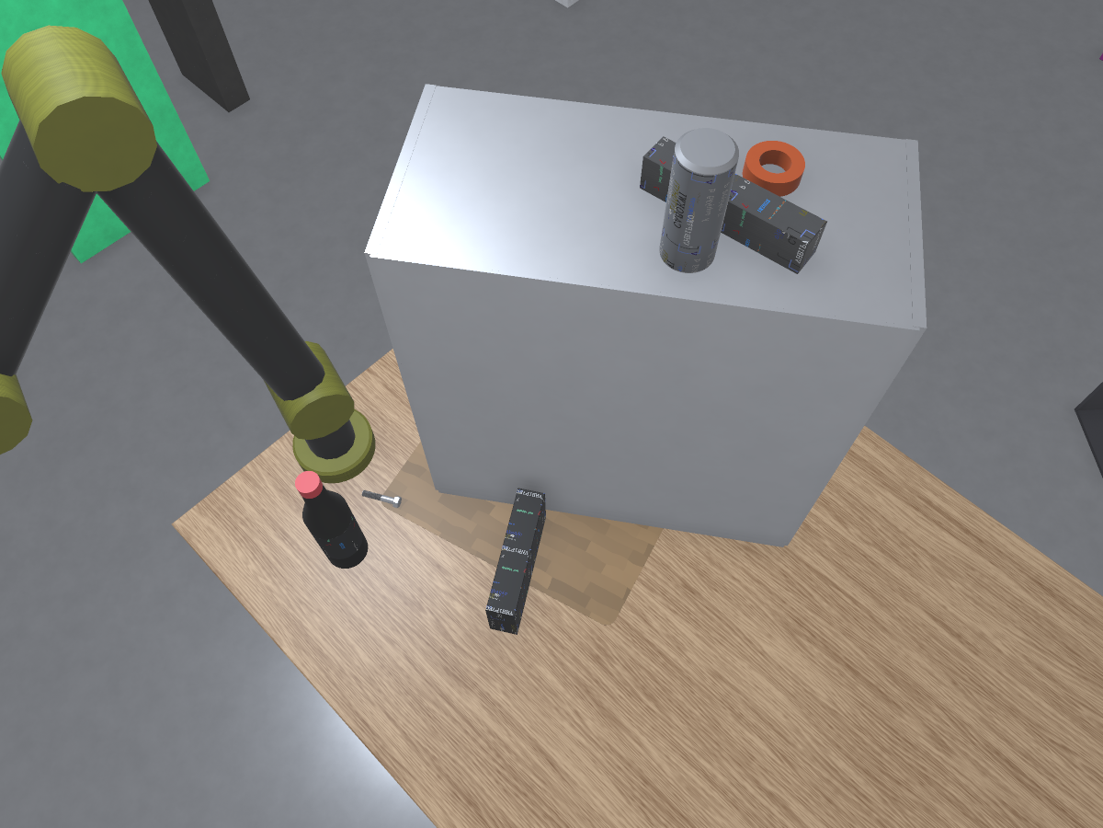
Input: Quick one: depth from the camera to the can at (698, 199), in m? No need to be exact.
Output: 0.72
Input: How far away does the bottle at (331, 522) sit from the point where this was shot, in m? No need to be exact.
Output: 1.12
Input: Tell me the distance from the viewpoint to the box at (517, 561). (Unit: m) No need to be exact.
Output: 1.15
